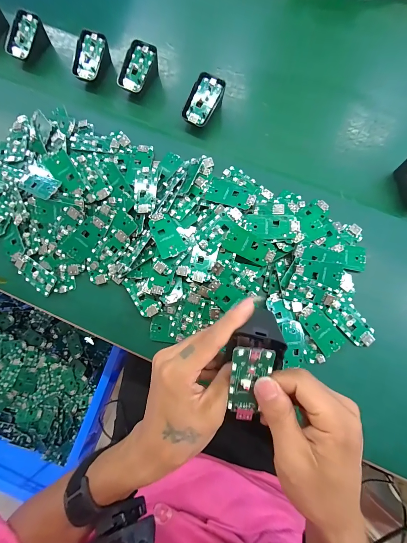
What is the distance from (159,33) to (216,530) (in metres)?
1.01

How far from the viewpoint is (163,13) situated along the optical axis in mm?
666

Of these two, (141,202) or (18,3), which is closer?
(141,202)

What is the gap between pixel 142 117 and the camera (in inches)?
16.43

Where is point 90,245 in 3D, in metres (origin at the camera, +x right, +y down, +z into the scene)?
(-0.148, -0.034, 0.346)

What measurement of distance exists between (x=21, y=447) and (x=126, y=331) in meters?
0.56

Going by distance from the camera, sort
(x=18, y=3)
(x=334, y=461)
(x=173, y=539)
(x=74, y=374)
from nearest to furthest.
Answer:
(x=334, y=461)
(x=173, y=539)
(x=18, y=3)
(x=74, y=374)

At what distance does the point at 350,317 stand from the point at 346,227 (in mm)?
117

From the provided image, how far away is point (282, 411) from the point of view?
195 mm

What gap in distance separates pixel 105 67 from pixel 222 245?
36.0 cm

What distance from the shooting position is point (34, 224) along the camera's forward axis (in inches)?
14.06

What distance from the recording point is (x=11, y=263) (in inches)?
14.02

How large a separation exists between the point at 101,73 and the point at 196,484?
626mm

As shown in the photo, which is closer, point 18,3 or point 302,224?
point 302,224

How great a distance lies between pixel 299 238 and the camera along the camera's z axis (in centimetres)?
32.0

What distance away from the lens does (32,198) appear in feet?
1.15

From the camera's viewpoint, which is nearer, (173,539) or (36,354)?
(173,539)

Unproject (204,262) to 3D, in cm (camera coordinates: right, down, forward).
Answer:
(0.1, -1.1, 32.7)

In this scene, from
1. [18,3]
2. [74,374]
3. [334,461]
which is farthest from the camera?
[74,374]

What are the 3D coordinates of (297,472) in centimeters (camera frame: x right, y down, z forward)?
(6.5, 13.9, 18.2)

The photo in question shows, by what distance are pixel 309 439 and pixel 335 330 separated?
0.525 ft

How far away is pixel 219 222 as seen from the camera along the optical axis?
32.9 cm

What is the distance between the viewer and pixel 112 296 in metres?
0.35
